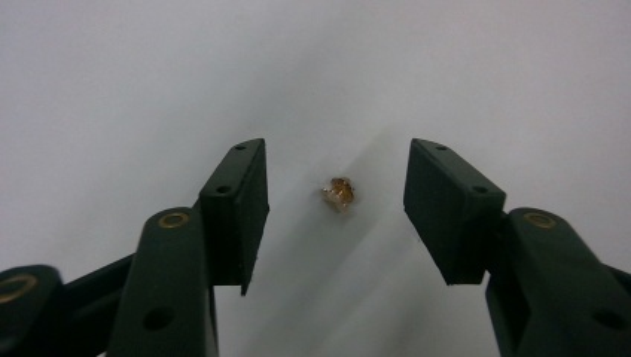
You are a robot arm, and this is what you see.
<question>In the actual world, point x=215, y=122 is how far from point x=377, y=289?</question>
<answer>Somewhere around 9.7 cm.</answer>
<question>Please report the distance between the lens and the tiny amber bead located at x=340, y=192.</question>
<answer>The depth is 12.3 cm.</answer>
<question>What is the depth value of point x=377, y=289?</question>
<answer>About 13.0 cm.</answer>
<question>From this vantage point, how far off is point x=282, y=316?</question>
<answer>About 13.2 cm.</answer>
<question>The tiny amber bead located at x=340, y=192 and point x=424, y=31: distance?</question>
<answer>7.6 cm or so.</answer>
